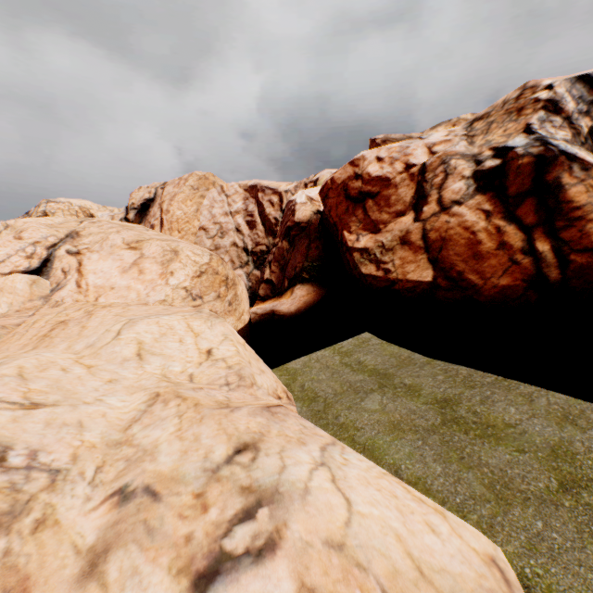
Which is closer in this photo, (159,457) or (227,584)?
(227,584)

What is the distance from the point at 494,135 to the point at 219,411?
2617 centimetres

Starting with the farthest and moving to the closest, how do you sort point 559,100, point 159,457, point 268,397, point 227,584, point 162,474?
point 559,100 → point 268,397 → point 159,457 → point 162,474 → point 227,584

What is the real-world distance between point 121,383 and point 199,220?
54.3 m

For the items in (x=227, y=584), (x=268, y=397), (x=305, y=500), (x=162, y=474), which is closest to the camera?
(x=227, y=584)

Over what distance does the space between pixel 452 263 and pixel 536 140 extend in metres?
8.94

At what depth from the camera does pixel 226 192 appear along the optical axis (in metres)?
58.2

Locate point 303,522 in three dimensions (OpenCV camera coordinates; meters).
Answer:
(0.10, 3.37, 4.43)

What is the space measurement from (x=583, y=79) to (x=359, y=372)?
2488 centimetres

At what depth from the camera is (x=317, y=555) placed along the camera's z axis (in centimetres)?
408

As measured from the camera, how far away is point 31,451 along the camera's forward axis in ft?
17.5

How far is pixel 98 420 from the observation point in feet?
21.9

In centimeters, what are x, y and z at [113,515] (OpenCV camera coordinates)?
(-274, 328, 444)

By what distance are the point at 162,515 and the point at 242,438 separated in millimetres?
1814

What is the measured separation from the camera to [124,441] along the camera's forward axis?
20.1 feet

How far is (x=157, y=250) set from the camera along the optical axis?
21203 millimetres

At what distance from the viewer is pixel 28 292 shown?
19922 mm

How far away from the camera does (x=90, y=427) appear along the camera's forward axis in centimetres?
636

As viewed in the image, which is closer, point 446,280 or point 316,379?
point 316,379

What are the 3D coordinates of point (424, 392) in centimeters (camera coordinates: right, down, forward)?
(467, 349, 1078)

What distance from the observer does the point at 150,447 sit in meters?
5.80

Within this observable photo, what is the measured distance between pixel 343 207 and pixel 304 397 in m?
20.1

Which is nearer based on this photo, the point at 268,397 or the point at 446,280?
the point at 268,397
